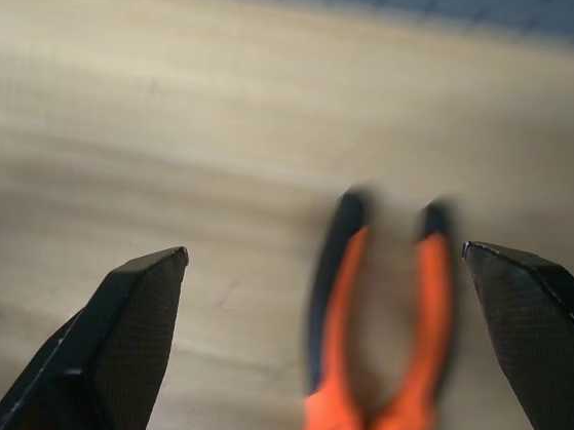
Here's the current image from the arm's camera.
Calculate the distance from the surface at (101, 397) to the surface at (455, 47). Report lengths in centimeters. 22.2cm.
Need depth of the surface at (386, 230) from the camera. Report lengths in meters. 0.174m.
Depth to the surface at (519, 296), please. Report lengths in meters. 0.079m.
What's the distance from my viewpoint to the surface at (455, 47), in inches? 8.3in.
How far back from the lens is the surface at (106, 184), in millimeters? 183mm.
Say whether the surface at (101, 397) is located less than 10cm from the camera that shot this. Yes.
